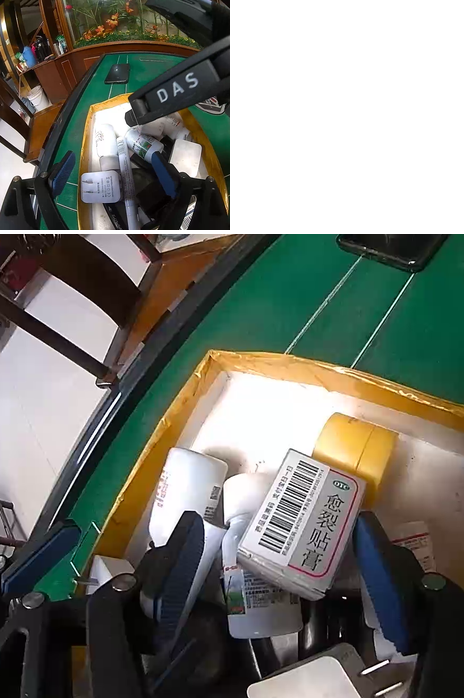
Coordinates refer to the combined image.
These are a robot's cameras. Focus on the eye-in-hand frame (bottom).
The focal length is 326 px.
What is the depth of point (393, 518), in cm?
15.5
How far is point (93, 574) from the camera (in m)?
0.149
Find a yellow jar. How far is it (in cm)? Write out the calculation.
Pixel: (354, 446)
Opposite edges: (314, 446), (384, 472)
Apparent size = √((384 − 314)² + (472 − 446)²) = 75 px
True size ≈ 3.2 cm
Distance = focal length × true size / apparent size = 326 × 3.2 / 75 = 13.9 cm
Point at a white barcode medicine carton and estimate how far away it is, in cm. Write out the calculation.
Pixel: (305, 515)
Opposite edges: (260, 507), (347, 545)
Apparent size = √((347 − 260)² + (545 − 507)²) = 95 px
True size ≈ 3.5 cm
Distance = focal length × true size / apparent size = 326 × 3.5 / 95 = 12.0 cm
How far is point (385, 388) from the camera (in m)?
0.135
